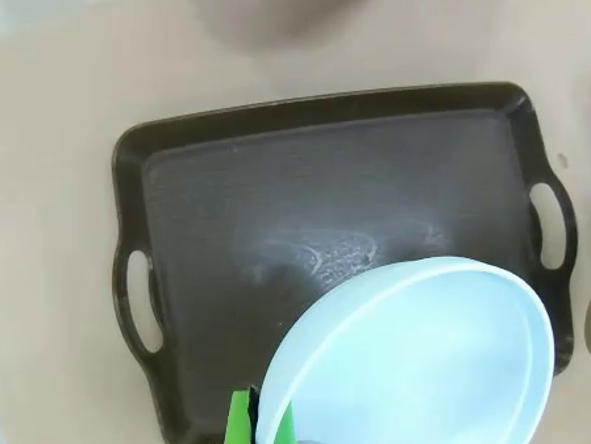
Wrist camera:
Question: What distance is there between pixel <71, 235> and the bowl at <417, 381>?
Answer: 33.5 cm.

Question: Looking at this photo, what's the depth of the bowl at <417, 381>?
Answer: 15.6 cm.

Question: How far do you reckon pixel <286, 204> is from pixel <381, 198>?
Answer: 8.4 cm.

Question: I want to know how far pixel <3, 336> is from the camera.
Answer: 37.1 cm.

